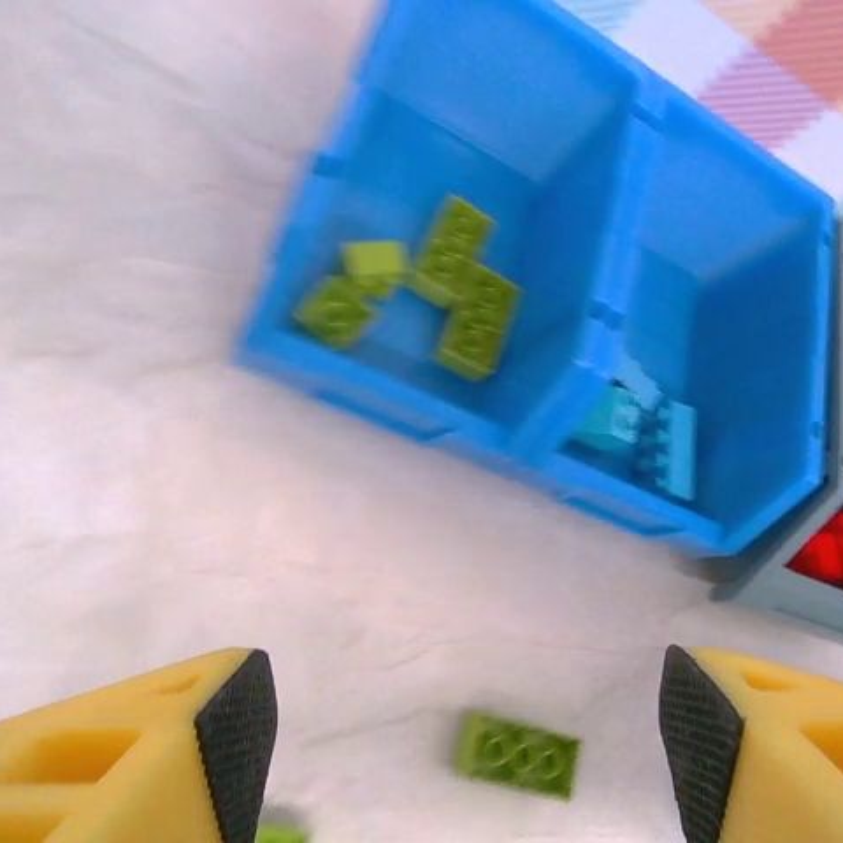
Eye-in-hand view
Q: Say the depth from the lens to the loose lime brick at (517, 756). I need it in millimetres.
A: 356 mm
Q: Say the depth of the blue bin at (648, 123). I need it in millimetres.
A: 388 mm
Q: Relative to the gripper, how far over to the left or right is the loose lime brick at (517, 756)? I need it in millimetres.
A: right by 28 mm
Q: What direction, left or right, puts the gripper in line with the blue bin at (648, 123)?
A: right
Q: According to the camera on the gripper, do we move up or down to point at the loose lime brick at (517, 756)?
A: down
